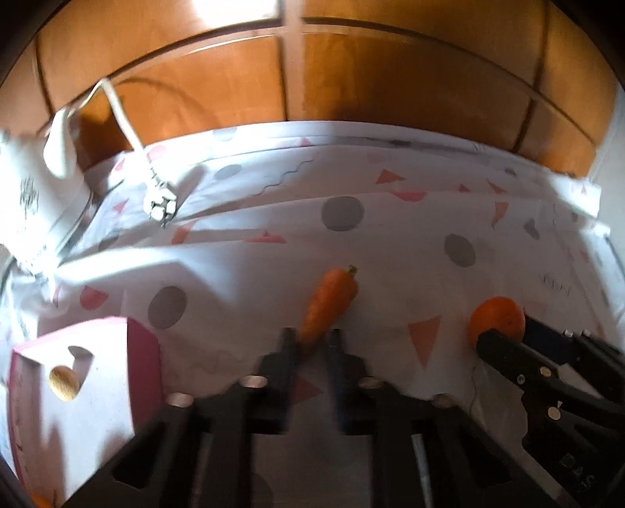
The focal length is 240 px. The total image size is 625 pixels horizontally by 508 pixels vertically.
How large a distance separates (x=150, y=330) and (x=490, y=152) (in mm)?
447

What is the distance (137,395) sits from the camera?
7.8 centimetres

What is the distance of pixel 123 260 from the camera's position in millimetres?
146

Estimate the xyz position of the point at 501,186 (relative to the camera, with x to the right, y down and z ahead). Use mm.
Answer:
(252, -112, 227)

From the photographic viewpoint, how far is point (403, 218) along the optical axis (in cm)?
16.7

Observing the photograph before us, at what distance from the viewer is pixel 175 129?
236 millimetres

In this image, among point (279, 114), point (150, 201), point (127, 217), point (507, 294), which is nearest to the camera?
point (507, 294)

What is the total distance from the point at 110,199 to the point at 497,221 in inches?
17.22

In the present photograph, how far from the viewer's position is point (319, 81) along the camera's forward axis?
0.214 m

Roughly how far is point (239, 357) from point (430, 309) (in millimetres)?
117

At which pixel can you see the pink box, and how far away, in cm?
(145, 367), 9.4 cm

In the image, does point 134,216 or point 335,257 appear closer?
point 335,257

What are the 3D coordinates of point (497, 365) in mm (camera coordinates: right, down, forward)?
(99, 49, 91)

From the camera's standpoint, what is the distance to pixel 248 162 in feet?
0.756

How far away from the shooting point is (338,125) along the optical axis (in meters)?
0.244

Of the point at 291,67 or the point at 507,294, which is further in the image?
the point at 291,67

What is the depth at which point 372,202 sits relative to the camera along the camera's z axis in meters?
0.165

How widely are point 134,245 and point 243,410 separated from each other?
0.589 feet
